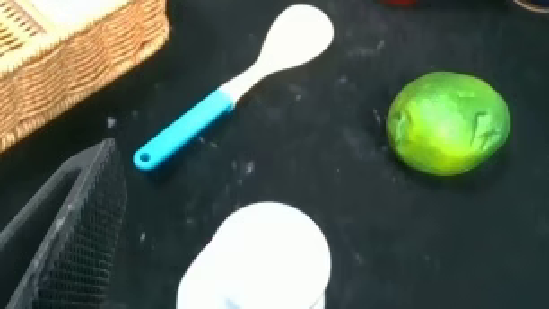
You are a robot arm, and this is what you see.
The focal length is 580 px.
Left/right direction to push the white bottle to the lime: right.
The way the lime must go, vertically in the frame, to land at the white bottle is down.
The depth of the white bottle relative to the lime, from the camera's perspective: closer.
